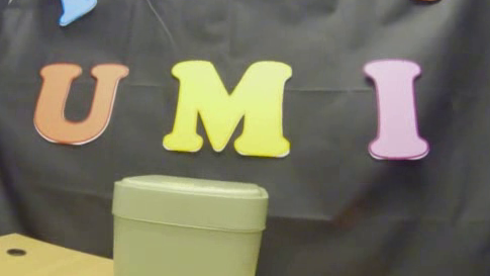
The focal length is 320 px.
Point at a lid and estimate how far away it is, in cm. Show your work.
Location: (160, 199)
Opposite edges: (114, 195), (266, 209)
Size in pixels = √((266 - 114)² + (209 - 195)²) = 153 px
True size ≈ 18.7 cm
Depth = focal length · true size / size in pixels = 320 · 18.7 / 153 = 39.1 cm
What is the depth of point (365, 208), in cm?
73.1
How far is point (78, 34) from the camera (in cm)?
100.2
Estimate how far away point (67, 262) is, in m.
0.77
